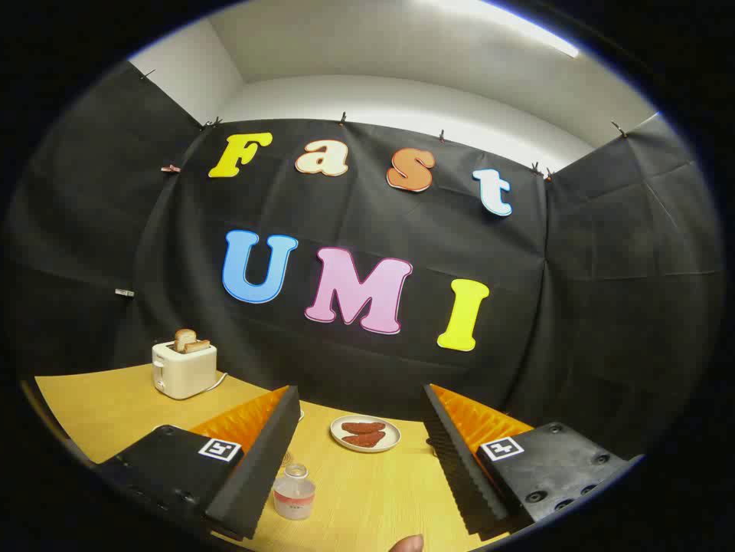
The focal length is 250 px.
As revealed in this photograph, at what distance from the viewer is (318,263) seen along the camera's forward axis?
0.904m

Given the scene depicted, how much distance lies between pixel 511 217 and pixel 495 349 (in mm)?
630

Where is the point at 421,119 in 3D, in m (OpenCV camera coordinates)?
(0.294, -0.986, 1.094)

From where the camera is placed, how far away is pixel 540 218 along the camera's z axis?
926 mm

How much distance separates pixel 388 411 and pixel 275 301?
0.631 meters

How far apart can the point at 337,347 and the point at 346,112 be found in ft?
4.457

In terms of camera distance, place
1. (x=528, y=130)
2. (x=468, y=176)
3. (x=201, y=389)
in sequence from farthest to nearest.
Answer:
(x=528, y=130) > (x=468, y=176) > (x=201, y=389)

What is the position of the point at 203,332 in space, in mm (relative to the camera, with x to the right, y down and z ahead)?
(-695, 265, 873)

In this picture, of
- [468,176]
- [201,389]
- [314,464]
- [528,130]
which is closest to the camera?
[314,464]

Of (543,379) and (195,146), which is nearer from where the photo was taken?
(543,379)

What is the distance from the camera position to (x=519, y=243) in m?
0.906

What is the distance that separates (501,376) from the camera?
0.800m

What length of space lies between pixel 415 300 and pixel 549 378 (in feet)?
2.124

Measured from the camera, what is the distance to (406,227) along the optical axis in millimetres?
924

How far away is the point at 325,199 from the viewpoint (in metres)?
0.953

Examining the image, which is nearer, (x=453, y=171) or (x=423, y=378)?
(x=423, y=378)

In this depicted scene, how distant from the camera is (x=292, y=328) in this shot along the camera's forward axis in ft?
2.840

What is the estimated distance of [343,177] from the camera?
3.186ft

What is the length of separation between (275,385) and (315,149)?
1.161 metres

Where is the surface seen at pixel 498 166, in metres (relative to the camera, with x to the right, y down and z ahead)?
(0.631, -0.611, 0.984)

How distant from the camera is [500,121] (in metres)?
1.105

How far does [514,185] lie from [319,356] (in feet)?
3.915

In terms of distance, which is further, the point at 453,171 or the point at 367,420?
the point at 453,171
